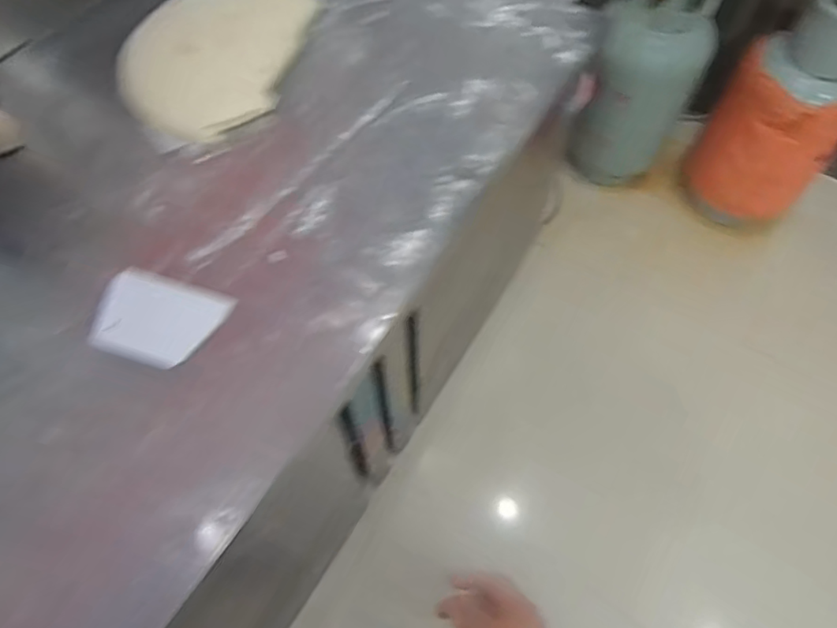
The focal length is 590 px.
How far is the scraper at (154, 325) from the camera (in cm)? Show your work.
Opposite edges: (103, 292), (218, 328)
Physical size ≈ 14.2 cm
Apparent size = √((218 - 103)² + (328 - 292)²) = 121 px
Depth = focal length × physical size / apparent size = 590 × 14.2 / 121 = 69.2 cm
